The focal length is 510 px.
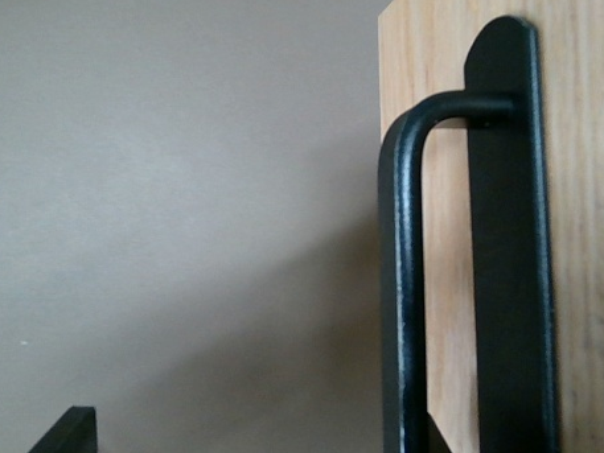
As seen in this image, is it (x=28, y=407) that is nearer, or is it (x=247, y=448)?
(x=28, y=407)

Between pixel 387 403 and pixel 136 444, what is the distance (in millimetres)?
279

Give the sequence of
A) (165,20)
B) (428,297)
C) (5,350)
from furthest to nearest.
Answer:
(165,20), (5,350), (428,297)

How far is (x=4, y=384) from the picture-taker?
323mm

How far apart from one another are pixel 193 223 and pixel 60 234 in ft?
0.289

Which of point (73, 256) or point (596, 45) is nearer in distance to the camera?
point (596, 45)

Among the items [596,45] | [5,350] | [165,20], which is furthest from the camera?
[165,20]

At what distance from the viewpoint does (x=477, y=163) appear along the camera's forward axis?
143 mm

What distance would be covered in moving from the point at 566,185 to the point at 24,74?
33.6 cm

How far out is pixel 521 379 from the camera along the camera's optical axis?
5.01 inches

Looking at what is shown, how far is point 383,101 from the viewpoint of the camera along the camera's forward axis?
20.2 centimetres

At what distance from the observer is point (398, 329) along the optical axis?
4.48 inches

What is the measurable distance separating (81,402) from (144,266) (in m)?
0.099

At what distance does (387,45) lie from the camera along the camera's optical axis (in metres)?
0.198

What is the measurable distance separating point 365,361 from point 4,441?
0.249 metres

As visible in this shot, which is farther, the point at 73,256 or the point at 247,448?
the point at 247,448

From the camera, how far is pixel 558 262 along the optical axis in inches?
4.73

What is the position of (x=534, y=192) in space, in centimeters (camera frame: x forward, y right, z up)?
(12.3, 5.5, 0.8)

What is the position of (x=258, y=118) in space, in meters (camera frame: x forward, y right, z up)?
(0.365, -0.031, 0.077)

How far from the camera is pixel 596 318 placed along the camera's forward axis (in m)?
0.111

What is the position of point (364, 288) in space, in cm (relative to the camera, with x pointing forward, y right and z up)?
(37.9, 4.5, -4.6)

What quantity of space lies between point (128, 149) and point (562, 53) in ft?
0.942

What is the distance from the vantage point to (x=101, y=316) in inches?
13.30
